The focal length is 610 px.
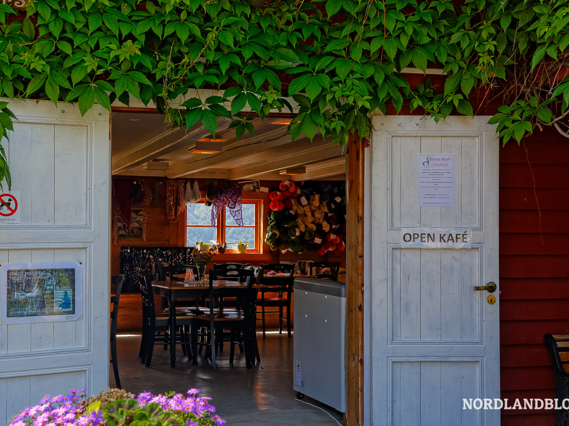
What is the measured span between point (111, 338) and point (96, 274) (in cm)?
229

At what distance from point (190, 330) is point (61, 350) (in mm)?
4476

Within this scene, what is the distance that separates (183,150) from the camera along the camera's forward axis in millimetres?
8144

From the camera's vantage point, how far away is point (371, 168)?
12.2 ft

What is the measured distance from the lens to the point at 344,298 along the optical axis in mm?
4520

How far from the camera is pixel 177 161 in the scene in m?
9.44

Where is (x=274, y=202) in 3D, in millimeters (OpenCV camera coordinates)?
(-168, -191, 10585)

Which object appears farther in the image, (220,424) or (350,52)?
(350,52)

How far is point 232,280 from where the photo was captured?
8.62 m

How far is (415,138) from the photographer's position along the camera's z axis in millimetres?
3740

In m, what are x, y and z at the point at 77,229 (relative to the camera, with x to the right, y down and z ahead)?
(-1.16, 0.09, 3.38)

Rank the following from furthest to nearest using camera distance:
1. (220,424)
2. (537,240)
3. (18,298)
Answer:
(537,240) > (18,298) > (220,424)

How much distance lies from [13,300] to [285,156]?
546 cm

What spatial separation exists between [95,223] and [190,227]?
24.3 feet

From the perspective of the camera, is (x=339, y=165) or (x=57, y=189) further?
(x=339, y=165)

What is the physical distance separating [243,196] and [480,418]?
25.7 feet

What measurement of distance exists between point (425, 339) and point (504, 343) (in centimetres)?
60

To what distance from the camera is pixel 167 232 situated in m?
10.5

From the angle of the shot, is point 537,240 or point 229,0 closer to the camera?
point 229,0

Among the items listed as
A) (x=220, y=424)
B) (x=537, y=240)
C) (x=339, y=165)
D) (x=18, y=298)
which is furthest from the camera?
(x=339, y=165)

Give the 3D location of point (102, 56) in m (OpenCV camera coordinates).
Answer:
(-0.96, -0.83, 3.20)

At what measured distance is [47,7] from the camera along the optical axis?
3.13 meters

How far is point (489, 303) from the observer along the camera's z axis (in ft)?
12.2
